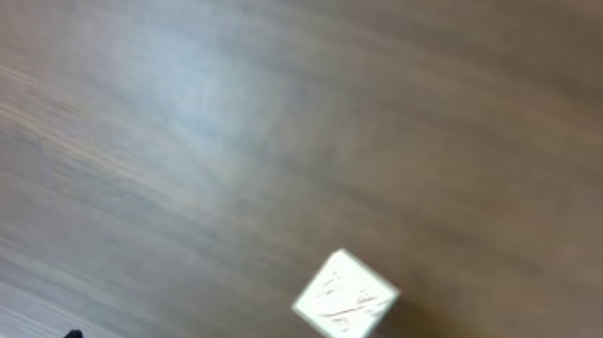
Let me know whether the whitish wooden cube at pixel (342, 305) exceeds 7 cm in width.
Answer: No
